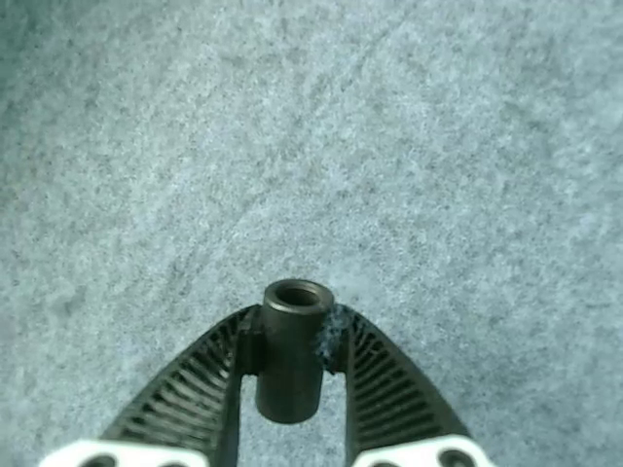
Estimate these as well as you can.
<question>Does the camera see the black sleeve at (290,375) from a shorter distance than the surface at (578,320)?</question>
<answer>Yep</answer>
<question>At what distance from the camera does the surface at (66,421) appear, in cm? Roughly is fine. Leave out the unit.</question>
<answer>18</answer>
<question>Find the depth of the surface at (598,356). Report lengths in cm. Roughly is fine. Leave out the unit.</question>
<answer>13</answer>
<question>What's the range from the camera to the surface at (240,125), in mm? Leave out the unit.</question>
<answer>180</answer>
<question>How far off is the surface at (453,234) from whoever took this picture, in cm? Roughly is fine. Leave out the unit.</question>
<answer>15</answer>
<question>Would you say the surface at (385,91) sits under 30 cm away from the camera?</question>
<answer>Yep</answer>
